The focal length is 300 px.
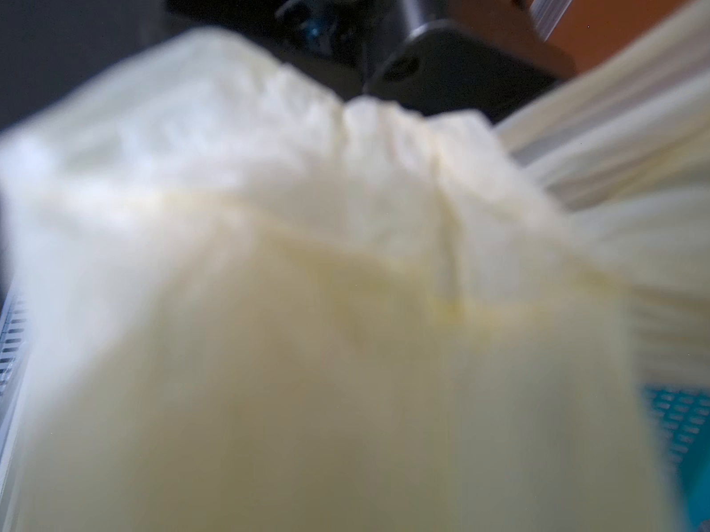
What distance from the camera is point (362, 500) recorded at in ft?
0.210

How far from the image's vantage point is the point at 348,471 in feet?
0.228

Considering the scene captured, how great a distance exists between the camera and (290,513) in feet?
0.194

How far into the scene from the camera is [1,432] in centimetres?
27.7

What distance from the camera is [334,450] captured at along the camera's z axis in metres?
0.050

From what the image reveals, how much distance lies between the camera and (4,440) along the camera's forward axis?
275mm
